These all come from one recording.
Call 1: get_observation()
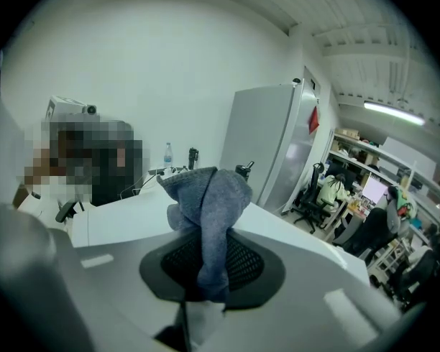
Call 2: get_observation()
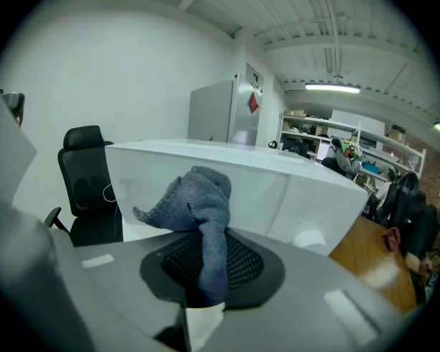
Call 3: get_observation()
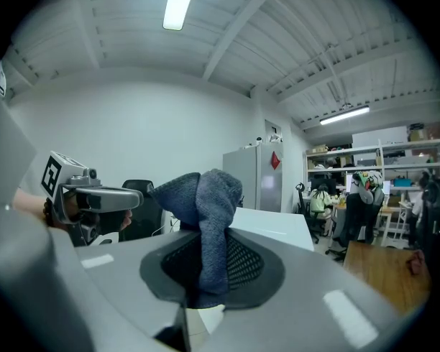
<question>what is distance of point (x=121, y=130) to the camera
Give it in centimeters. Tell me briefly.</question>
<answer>About 90.4 centimetres from the camera.</answer>
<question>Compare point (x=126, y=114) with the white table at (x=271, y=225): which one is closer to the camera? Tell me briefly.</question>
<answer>The white table at (x=271, y=225), I think.</answer>
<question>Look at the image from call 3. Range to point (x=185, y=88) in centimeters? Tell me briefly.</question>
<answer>121.9 centimetres or so.</answer>
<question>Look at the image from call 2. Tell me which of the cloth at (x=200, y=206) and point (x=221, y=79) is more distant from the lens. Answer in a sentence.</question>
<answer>It's point (x=221, y=79).</answer>
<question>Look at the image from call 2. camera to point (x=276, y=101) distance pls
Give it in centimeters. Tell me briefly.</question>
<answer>Around 221.7 centimetres.</answer>
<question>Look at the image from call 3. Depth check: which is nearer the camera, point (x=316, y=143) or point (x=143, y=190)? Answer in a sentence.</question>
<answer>Point (x=143, y=190) is nearer.</answer>
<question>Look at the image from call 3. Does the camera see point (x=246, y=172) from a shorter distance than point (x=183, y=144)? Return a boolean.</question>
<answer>True</answer>
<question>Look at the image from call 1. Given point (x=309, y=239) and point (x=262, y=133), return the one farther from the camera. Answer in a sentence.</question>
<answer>Point (x=262, y=133), it's more distant.</answer>
